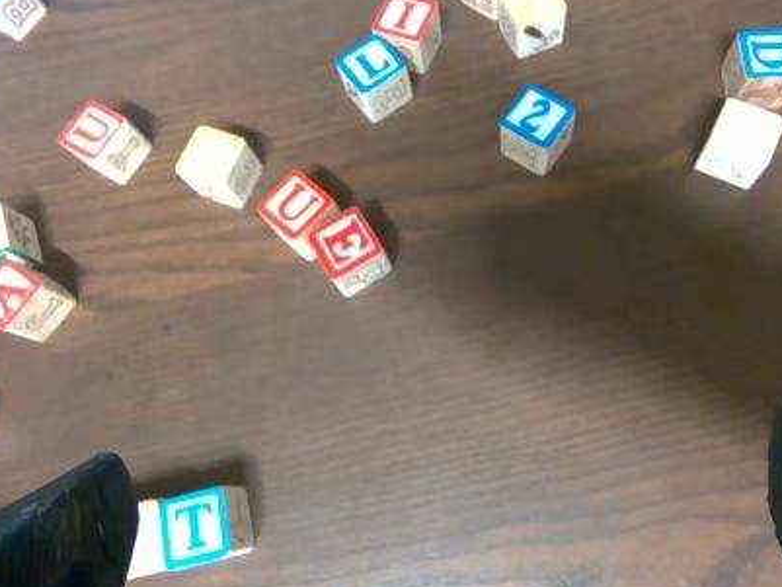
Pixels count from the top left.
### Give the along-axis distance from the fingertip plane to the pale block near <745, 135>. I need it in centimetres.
Estimated 24.7 centimetres.

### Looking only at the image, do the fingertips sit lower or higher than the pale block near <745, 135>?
The fingertips are lower in the image.

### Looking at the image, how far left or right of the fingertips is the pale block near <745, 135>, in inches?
About 5.9 inches to the right, I think.

